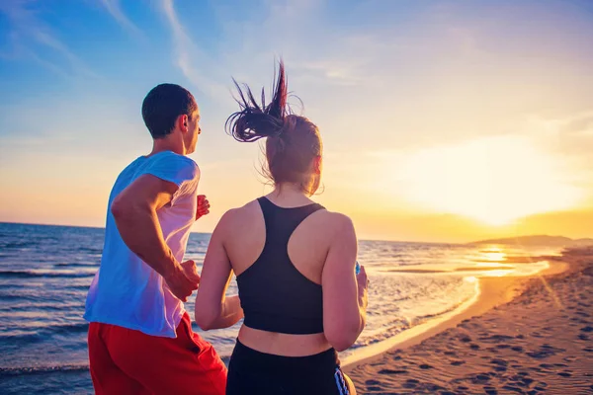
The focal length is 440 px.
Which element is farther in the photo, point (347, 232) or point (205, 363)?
point (205, 363)

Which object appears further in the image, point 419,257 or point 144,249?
point 419,257

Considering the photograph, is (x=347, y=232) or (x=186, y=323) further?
(x=186, y=323)

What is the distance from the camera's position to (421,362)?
249 inches

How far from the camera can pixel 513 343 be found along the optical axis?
7.09m

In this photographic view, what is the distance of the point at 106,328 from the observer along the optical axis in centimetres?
194

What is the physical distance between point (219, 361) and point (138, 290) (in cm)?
55

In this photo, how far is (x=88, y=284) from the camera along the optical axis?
15.4 metres

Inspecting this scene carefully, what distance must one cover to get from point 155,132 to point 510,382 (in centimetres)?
502

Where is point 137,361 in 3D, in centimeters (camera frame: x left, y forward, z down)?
(68, 189, 71)

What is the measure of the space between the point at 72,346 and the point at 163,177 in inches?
269

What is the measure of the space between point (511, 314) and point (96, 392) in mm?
10145

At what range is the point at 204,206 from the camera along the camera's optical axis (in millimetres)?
2449

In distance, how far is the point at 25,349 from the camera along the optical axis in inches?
275

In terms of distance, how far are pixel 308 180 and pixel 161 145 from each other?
825mm

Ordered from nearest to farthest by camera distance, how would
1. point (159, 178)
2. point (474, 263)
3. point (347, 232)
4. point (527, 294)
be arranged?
point (347, 232) < point (159, 178) < point (527, 294) < point (474, 263)

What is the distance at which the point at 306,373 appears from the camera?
164cm

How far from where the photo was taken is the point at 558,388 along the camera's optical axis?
4.91 metres

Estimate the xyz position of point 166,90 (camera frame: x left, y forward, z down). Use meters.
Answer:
(0.64, 2.16, -0.53)

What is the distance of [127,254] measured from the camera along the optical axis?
197 cm

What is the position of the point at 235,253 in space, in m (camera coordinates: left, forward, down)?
(0.24, 1.73, 0.22)

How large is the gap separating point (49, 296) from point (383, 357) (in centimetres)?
987

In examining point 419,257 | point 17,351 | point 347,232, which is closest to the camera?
point 347,232
